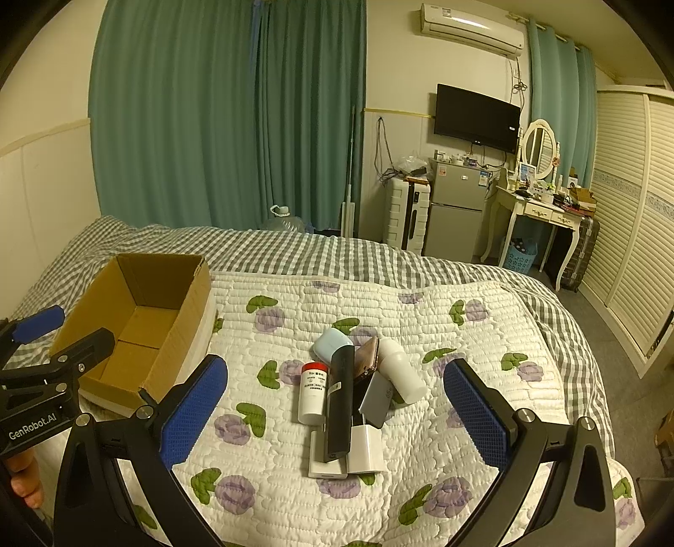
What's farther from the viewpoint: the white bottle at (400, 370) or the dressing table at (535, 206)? The dressing table is more distant.
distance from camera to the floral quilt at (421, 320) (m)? I'd estimate 0.391 metres.
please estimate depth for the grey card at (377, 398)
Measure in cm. Approximately 27.9 centimetres.
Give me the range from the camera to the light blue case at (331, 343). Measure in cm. I'd estimate 36.2 centimetres.
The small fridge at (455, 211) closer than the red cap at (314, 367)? no
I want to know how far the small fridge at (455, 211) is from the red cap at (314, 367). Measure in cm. I get 171.6 centimetres.
